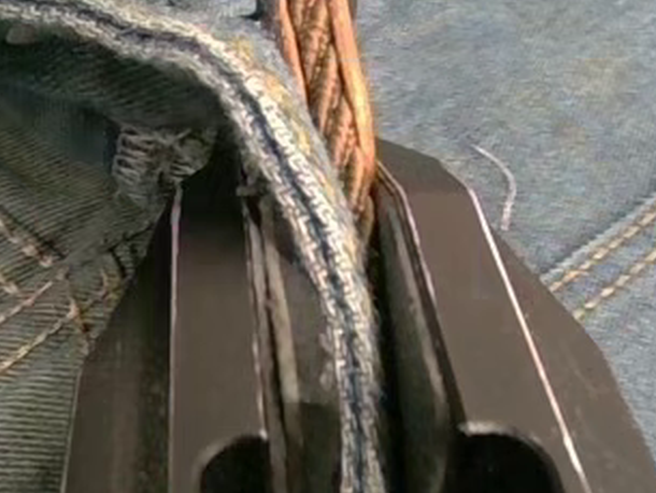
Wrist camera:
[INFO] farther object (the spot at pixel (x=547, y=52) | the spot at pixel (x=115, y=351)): the spot at pixel (x=547, y=52)
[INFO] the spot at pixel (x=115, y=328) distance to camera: 6.3 centimetres
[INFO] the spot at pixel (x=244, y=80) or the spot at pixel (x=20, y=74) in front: the spot at pixel (x=244, y=80)
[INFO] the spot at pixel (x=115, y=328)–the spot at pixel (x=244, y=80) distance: 2.2 centimetres
